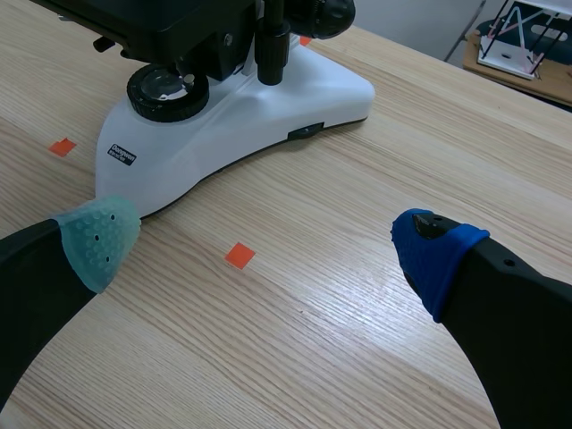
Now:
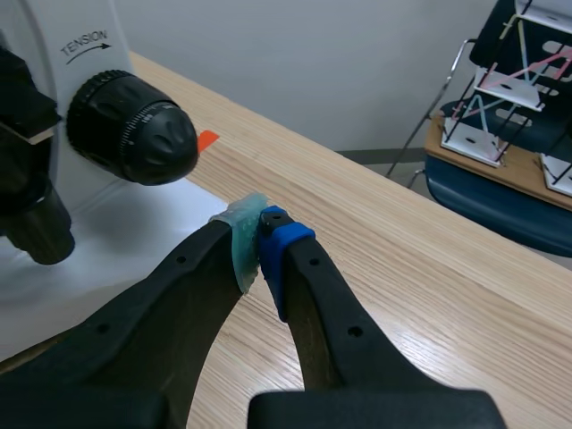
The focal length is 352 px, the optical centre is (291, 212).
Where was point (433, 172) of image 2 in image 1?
hidden
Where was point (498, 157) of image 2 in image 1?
[533, 70]
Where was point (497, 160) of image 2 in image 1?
[532, 72]
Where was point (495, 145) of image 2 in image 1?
[530, 59]
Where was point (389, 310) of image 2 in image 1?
[462, 147]
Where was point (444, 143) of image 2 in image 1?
[481, 59]
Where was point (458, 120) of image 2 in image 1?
[494, 37]
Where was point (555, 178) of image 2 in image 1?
out of view
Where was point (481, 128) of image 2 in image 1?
[517, 42]
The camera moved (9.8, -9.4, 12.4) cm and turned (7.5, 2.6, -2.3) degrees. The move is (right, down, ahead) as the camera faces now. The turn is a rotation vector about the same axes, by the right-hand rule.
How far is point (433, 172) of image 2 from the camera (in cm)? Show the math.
In image 1: hidden, so can't triangulate
Depth by eye ≈ 88.0 cm
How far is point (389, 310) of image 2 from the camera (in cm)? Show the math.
In image 1: (462, 147)
Lens distortion: small
Corrected for the turn = (462, 147) rotated by (-7.5, -2.6, 2.3) degrees = (442, 201)
Parallax in y = 201 - 310 = -109 px
Pixels from centre = 201 - 212 = -11 px
Depth = (focal length × move down - pixels from centre × move ahead) / parallax = (352 × (-9.4) - (-11) × 12.4) / (-109) = (-3308.8 - (-136.4)) / (-109) = -3172.4 / (-109) = 29.1 cm
